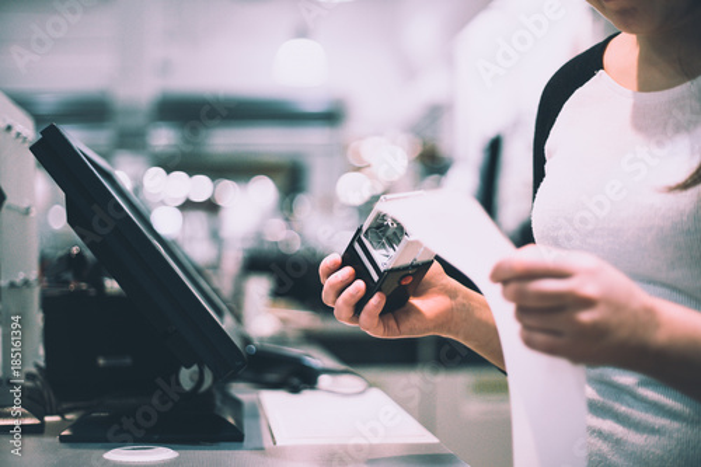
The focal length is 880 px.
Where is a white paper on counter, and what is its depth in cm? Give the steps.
Pixel: (339, 418)
Endpoints: (264, 411), (436, 438)
Apparent size = √((436 − 264)² + (438 − 411)²) = 174 px
Real size ≈ 20.7 cm
Depth = focal length × real size ÷ apparent size = 880 × 20.7 ÷ 174 = 104.7 cm
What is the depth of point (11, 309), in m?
1.135
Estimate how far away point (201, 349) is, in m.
0.862
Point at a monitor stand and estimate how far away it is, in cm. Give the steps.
Pixel: (164, 421)
Endpoints: (59, 435), (241, 414)
Apparent size = √((241 − 59)² + (435 − 414)²) = 183 px
Real size ≈ 19.6 cm
Depth = focal length × real size ÷ apparent size = 880 × 19.6 ÷ 183 = 94.3 cm
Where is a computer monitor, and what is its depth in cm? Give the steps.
Pixel: (140, 260)
Endpoints: (42, 131), (241, 436)
Apparent size = √((241 − 42)² + (436 − 131)²) = 364 px
Real size ≈ 35.8 cm
Depth = focal length × real size ÷ apparent size = 880 × 35.8 ÷ 364 = 86.5 cm
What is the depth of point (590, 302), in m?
0.647
